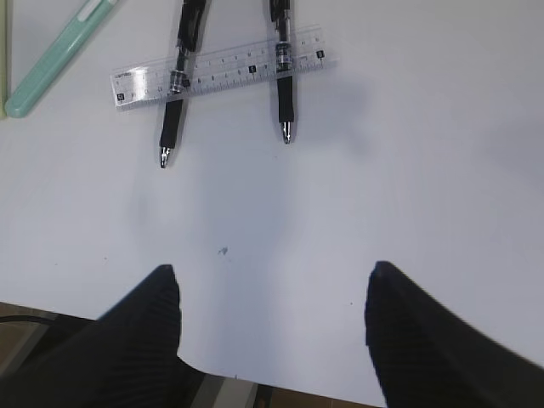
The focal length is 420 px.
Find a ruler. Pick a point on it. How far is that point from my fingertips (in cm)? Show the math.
Where the fingertips would meet: at (269, 275), depth ~ 12.1 cm
Ruler: at (142, 84), depth ~ 31.0 cm
Ahead = object depth - fingertip depth = 31.0 - 12.1 = 18.9 cm
Right of the fingertips ~ -9.6 cm
Down from the fingertips ~ -10.2 cm
Straight-line distance = sqrt(ahead**2 + right**2 + down**2) = sqrt(18.9**2 + (-9.6)**2 + (-10.2)**2) = 23.5 cm
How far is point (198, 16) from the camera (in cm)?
30.9
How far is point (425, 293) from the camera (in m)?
0.095
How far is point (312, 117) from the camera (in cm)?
31.3
